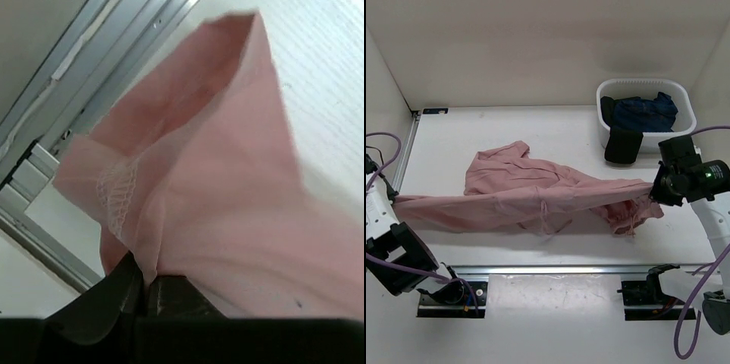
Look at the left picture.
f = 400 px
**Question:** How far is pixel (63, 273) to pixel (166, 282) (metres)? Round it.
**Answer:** 0.25 metres

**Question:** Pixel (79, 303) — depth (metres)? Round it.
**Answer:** 0.09 metres

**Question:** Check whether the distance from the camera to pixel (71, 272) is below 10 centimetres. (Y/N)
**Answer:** N

